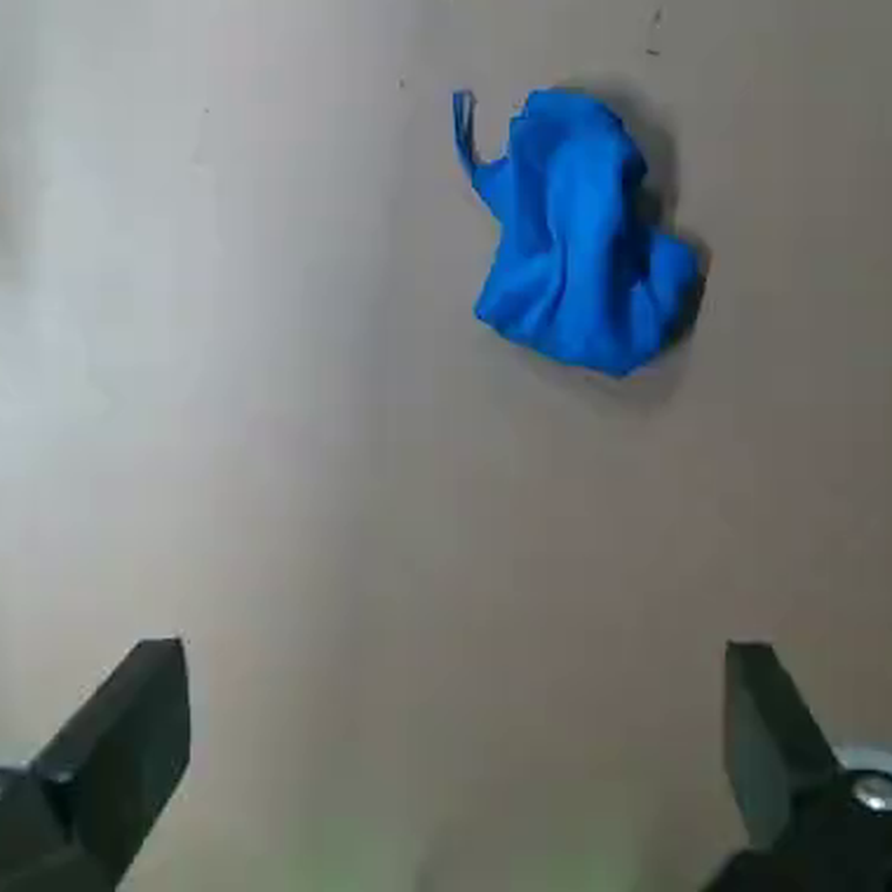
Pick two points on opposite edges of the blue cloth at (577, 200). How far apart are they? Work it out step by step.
Real span ≈ 15.5 cm
Edge pixels: (565, 90), (596, 370)
Span in the image = √((596 − 565)² + (370 − 90)²) = 282 px
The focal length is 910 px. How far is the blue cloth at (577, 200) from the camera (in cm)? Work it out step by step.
Depth = focal length × real span ÷ span in the image = 910 × 15.5 ÷ 282 = 50.0 cm
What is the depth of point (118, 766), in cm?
11.7
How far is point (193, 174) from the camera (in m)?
0.533
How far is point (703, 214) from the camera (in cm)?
52.9
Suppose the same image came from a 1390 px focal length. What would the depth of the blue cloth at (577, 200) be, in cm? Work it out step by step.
Depth = focal length × real span ÷ span in the image = 1390 × 15.5 ÷ 282 = 76.4 cm
